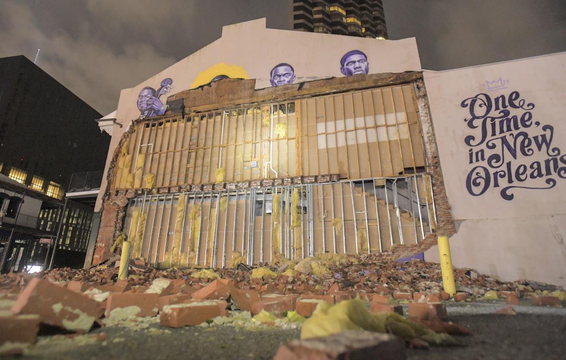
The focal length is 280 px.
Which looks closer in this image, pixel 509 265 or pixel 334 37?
pixel 509 265

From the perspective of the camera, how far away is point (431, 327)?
6.71 ft

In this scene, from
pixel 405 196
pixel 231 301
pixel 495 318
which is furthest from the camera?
pixel 405 196

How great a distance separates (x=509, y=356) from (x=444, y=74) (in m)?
10.5

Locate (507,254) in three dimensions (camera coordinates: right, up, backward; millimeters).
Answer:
(5953, -1960, -7375)

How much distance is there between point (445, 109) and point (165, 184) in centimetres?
1127

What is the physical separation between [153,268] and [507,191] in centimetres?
1145

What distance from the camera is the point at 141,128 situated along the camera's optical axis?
13609 mm

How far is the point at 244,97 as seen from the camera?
41.1 feet

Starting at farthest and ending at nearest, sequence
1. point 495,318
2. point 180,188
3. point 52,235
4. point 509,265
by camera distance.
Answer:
point 52,235 → point 180,188 → point 509,265 → point 495,318

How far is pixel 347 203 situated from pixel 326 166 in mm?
1628

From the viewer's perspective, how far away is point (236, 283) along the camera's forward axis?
563 centimetres

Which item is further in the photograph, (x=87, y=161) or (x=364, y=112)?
(x=87, y=161)

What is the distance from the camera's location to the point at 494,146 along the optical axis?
8.55m

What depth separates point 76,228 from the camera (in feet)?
102

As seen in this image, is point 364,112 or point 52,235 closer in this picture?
point 364,112

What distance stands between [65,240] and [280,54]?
30749 millimetres

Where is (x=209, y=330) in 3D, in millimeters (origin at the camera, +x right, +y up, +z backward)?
(-594, -1224, -2264)

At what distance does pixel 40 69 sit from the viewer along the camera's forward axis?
30.0m

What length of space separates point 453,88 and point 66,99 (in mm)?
39869

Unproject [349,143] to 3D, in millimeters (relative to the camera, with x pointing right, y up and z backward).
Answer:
(2518, 1384, -10508)

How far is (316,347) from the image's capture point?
1091 millimetres

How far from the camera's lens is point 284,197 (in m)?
10.5
